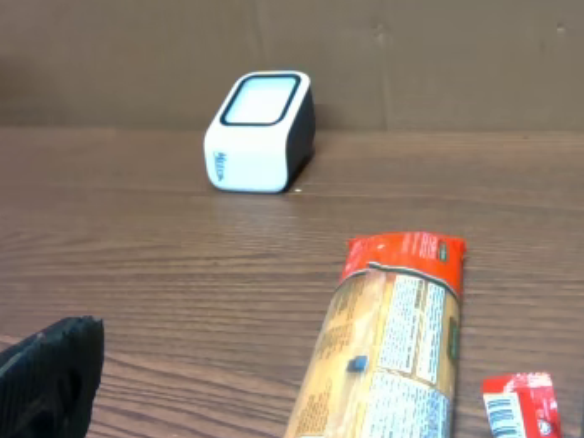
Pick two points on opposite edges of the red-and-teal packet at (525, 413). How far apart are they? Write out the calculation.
True span ≈ 3.2 cm
Edges: (488, 418), (558, 410)
Span in the image = √((558 - 488)² + (418 - 410)²) = 70 px
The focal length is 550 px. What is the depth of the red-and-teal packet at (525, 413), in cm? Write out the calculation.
Distance = focal length × true span / span in the image = 550 × 3.2 / 70 = 25.1 cm
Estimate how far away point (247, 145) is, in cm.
52.5
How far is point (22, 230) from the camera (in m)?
0.53
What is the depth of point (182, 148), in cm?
67.3
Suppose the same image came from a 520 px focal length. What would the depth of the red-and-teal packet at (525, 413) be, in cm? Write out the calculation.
Distance = focal length × true span / span in the image = 520 × 3.2 / 70 = 23.8 cm
